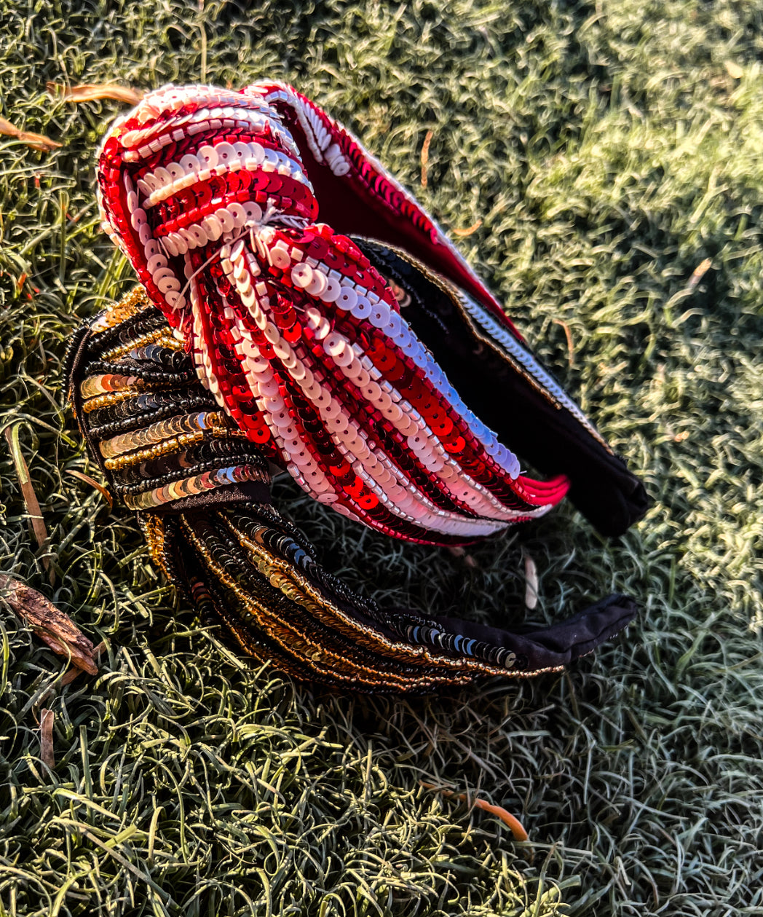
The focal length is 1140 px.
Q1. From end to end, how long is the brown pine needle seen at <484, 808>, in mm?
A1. About 33 mm

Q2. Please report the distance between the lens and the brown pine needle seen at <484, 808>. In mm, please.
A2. About 317 mm

